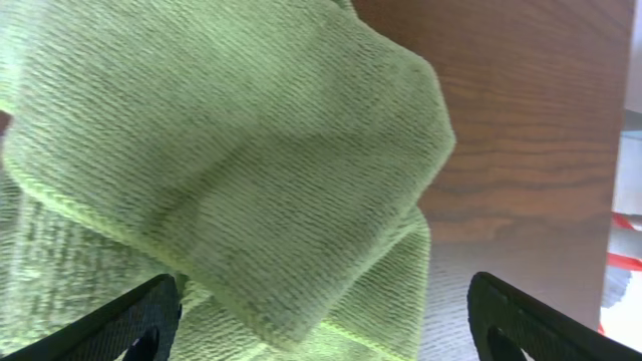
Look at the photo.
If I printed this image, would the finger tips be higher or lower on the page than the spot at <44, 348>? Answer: higher
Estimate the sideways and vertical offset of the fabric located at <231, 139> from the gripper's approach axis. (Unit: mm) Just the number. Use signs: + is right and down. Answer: -30, -37
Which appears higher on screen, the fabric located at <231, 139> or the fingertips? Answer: the fabric located at <231, 139>
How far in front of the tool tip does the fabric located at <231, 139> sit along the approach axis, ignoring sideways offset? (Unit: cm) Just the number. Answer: 3.5
